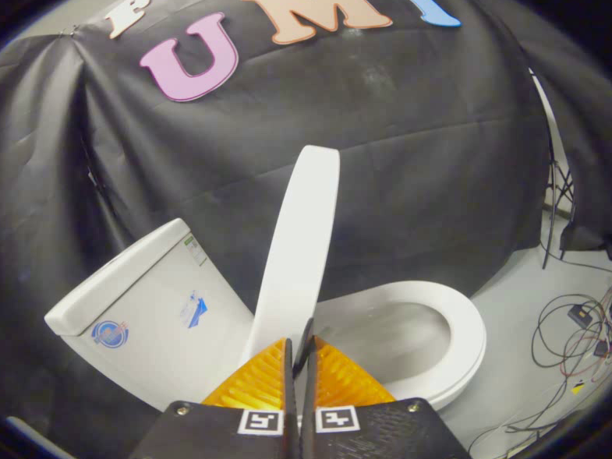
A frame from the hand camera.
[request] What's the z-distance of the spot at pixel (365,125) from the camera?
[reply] 0.639 m
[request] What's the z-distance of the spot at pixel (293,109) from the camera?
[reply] 0.647 m
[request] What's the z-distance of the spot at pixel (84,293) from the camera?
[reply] 0.217 m
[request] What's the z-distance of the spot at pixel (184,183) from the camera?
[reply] 0.779 m
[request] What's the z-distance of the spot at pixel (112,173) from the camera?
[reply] 0.626 m
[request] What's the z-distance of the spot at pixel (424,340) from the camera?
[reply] 0.411 m
